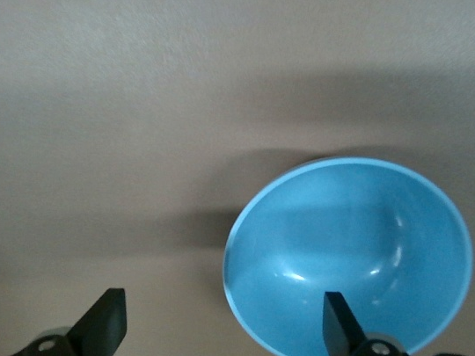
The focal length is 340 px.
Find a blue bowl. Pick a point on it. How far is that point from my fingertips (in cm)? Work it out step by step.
Where the fingertips would meet: at (225, 310), depth ≈ 16.4 cm
Blue bowl: at (363, 229), depth ≈ 23.3 cm
Ahead = object depth − fingertip depth = 23.3 − 16.4 = 6.9 cm
Right of the fingertips ≈ 9.0 cm
Down from the fingertips ≈ -2.9 cm
Straight-line distance = √(ahead² + right² + down²) = √(6.9² + 9.0² + (-2.9)²) = 11.7 cm
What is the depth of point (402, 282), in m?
0.23
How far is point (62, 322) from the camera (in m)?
0.27
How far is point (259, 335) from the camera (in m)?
0.21
